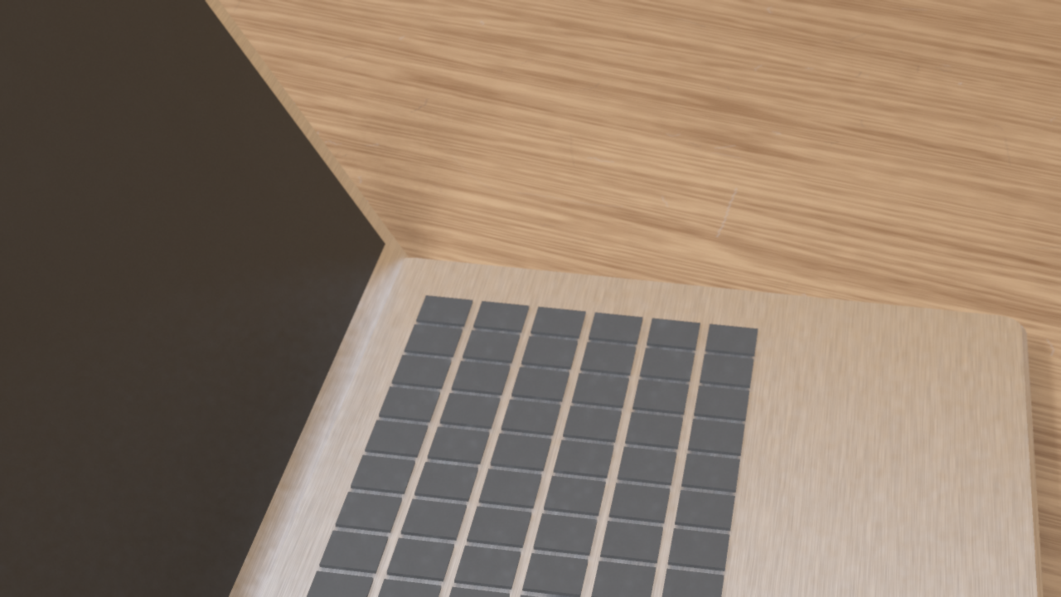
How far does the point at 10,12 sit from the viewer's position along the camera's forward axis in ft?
2.034

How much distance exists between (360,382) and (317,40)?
289 mm

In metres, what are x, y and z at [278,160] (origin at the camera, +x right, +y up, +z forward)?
(-0.081, 0.045, 0.716)

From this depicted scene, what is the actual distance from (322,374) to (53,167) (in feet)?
0.384

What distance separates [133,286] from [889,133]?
1.227 ft

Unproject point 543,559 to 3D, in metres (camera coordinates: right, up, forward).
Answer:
(0.004, -0.073, 0.619)

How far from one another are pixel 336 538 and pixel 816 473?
0.474 ft

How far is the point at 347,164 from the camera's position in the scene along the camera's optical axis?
33.45 inches

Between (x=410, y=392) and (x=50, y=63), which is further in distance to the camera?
(x=410, y=392)

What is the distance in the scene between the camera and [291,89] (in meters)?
0.906

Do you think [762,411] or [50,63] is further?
[762,411]

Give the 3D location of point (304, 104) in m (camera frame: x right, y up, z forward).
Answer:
(-0.091, 0.078, 0.894)

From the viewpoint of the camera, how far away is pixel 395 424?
675 millimetres

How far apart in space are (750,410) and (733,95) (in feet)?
0.826

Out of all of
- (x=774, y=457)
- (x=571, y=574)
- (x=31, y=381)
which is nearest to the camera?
(x=31, y=381)

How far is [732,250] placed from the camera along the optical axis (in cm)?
79.8

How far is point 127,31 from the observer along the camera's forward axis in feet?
2.196

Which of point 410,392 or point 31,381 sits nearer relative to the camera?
point 31,381

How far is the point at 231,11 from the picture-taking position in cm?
97.3

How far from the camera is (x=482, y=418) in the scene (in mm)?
678

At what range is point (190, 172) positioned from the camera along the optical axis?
666mm

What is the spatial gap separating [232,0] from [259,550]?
426 millimetres

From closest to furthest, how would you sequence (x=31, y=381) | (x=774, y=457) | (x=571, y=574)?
(x=31, y=381) → (x=571, y=574) → (x=774, y=457)
